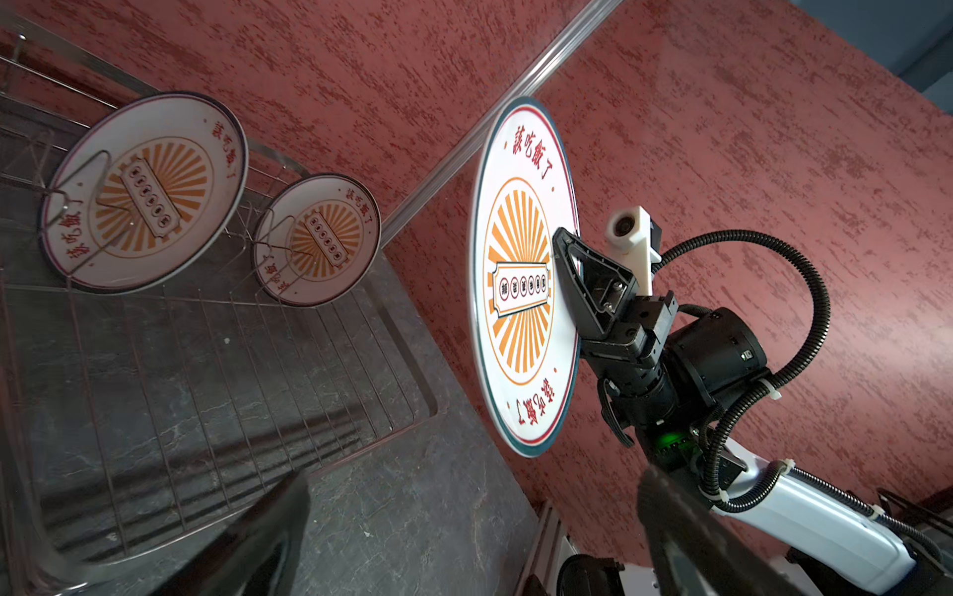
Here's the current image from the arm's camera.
To protect a centred gripper from the white plate at <319, 226>, on which side should a bumper pad go, right or left? left
Want the white plate at <319, 226> farther from the image centre? Push it from which side, left or right? right
